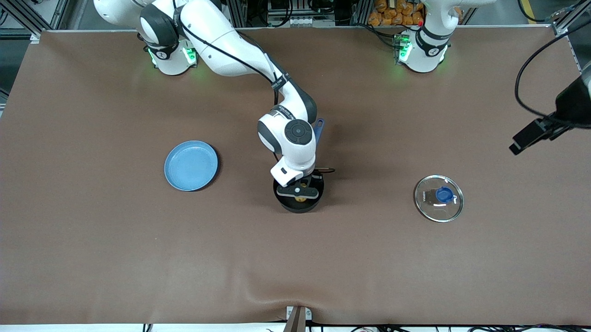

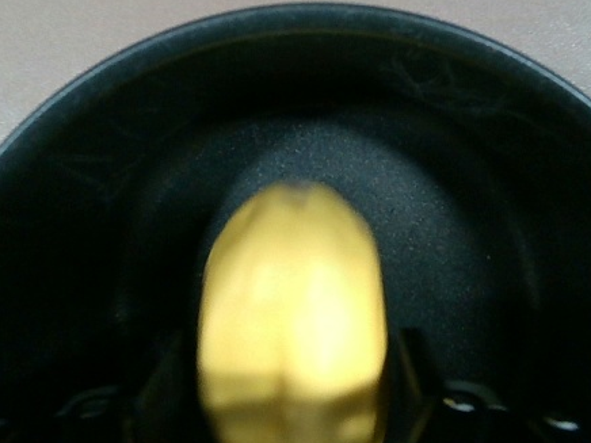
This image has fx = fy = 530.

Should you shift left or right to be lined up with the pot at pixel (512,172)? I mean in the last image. right
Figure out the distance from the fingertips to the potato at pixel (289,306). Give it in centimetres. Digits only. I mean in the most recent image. 4.4
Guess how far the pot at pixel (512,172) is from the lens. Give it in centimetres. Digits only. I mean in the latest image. 16.7
